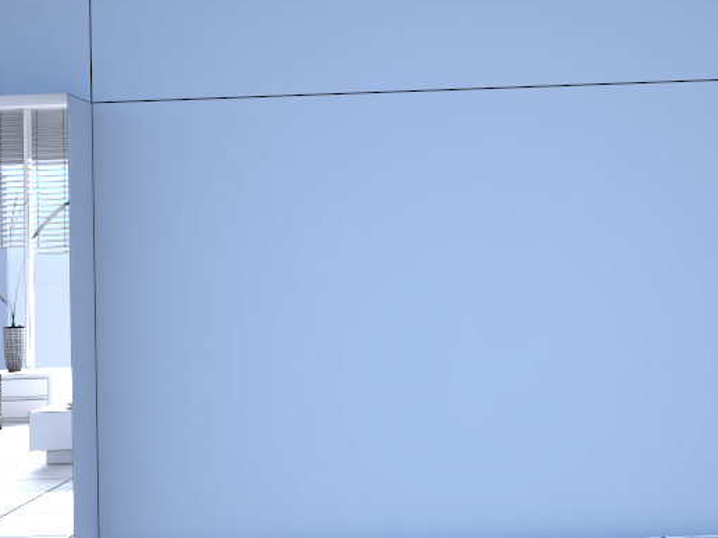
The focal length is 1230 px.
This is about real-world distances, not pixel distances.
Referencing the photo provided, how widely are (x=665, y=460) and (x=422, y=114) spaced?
2070 mm

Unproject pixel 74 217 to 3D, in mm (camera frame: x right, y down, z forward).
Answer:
(-1332, -247, 5913)

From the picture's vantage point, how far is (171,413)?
6167mm

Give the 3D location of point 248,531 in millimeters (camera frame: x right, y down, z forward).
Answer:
(-529, 1271, 6137)

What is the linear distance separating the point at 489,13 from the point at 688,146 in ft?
3.90

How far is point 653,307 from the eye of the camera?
19.5ft

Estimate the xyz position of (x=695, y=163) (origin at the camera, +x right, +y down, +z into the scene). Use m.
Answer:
(1.65, -0.52, 5.91)

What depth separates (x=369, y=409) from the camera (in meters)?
6.07

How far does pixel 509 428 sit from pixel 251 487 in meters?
1.29

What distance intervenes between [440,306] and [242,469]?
4.08ft

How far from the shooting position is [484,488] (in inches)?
237

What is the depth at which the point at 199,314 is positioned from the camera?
6.15 metres

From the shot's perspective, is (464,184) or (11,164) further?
(11,164)

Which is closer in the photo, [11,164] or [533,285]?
[533,285]

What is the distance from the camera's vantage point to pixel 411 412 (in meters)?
6.05

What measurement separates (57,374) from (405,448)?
6.80 m

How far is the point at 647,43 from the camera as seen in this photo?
19.4ft

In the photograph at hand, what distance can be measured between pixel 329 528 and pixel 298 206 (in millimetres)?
1576

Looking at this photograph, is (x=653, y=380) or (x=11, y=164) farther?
(x=11, y=164)

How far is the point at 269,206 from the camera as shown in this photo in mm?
6113

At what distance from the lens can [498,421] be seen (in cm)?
601
